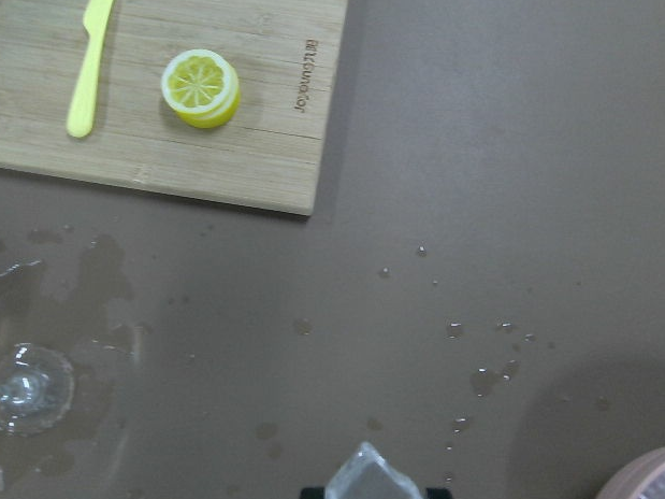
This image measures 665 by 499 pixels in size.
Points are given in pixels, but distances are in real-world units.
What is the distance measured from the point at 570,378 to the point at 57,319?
16.43 inches

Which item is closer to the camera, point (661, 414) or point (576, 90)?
point (661, 414)

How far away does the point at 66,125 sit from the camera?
423mm

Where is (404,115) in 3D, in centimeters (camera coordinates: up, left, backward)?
(11.9, -6.4, -44.0)

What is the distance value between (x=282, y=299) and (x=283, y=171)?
0.106 m

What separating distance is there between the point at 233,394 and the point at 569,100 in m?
0.385

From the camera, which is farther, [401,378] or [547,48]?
[547,48]

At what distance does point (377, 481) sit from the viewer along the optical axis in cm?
16.7

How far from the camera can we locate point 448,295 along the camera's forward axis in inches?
16.09

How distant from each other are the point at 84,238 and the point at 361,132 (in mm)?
254

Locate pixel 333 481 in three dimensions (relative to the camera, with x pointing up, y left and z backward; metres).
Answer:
(-0.079, 0.000, -0.169)

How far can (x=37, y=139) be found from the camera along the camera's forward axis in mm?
421

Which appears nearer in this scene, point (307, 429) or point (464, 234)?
point (307, 429)

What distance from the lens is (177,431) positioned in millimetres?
389

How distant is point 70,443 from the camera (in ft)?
1.274

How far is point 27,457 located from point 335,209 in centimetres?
31.3

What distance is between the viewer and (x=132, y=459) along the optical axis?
38.6cm

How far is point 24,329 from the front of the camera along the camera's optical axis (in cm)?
40.6

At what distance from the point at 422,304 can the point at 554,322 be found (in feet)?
0.353

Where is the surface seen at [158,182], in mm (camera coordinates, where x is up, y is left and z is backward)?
(56, 145, -413)

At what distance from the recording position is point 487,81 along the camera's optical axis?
17.58 inches
